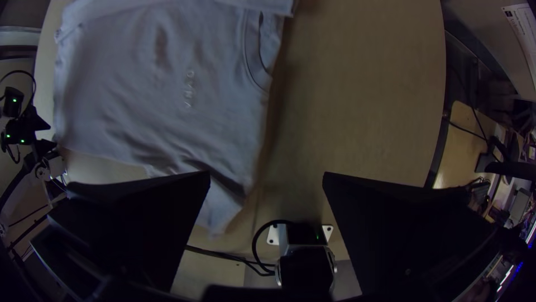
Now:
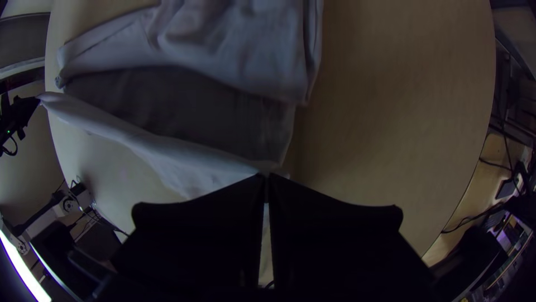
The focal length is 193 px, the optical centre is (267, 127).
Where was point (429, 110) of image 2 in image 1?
[386, 41]
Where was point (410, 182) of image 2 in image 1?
[384, 102]
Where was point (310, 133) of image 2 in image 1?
[294, 48]
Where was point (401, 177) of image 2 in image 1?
[375, 95]
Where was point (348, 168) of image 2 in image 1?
[328, 80]
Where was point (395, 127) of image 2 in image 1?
[361, 49]
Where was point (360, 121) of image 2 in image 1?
[333, 41]
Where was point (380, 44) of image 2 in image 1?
out of view
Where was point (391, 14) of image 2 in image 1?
out of view
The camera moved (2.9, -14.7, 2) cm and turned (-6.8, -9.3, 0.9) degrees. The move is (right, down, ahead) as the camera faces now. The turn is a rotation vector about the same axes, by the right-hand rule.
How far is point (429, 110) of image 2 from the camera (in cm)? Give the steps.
Match in image 1: (386, 41)
Lens distortion: too large to triangulate
Depth ≈ 17.2 cm
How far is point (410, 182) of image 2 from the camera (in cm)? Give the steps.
Match in image 1: (384, 102)
Lens distortion: too large to triangulate
Depth ≈ 20.3 cm
